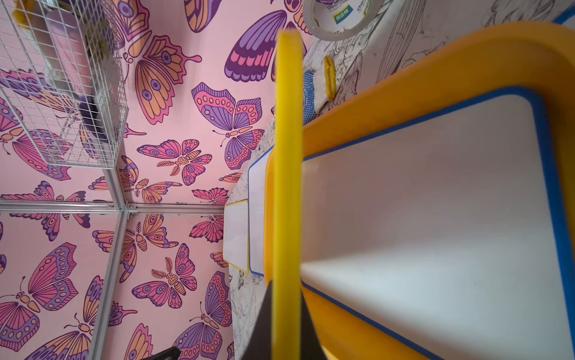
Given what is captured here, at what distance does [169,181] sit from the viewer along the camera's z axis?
74.5cm

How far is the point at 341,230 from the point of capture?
0.305 metres

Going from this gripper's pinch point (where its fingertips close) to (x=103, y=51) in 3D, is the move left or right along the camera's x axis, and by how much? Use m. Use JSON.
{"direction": "left", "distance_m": 0.232}

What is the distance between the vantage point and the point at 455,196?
7.36 inches

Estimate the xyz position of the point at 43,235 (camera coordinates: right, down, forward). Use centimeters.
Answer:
(-79.3, 18.4, 66.7)

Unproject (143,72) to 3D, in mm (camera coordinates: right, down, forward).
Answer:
(-291, -203, 421)

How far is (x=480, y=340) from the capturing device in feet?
0.539

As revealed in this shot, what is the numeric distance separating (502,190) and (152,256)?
951 mm

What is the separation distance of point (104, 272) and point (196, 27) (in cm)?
78.8

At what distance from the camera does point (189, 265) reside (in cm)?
81.3

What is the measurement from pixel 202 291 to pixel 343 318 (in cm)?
70.3

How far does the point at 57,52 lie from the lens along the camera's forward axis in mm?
212

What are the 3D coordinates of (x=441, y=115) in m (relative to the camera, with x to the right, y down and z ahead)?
(0.159, -0.057, 0.201)

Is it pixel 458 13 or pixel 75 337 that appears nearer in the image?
pixel 458 13

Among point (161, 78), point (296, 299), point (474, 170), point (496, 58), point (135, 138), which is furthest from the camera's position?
point (135, 138)

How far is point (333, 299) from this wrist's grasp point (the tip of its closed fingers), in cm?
25.4

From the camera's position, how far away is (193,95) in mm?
483

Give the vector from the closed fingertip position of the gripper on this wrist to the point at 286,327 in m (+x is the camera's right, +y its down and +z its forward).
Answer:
(0.000, -0.013, -0.041)

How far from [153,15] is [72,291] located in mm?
796

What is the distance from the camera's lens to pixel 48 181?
62.3cm

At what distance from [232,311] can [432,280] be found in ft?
2.353

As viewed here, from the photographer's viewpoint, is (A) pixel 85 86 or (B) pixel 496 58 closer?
(B) pixel 496 58

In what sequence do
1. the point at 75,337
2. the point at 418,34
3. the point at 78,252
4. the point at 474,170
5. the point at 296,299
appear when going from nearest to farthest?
1. the point at 296,299
2. the point at 474,170
3. the point at 418,34
4. the point at 75,337
5. the point at 78,252

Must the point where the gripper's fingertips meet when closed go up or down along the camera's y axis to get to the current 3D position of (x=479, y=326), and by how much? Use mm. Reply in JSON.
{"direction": "down", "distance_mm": 64}

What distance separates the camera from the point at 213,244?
895 mm

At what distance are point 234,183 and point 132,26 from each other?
0.555 meters

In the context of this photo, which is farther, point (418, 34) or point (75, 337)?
point (75, 337)
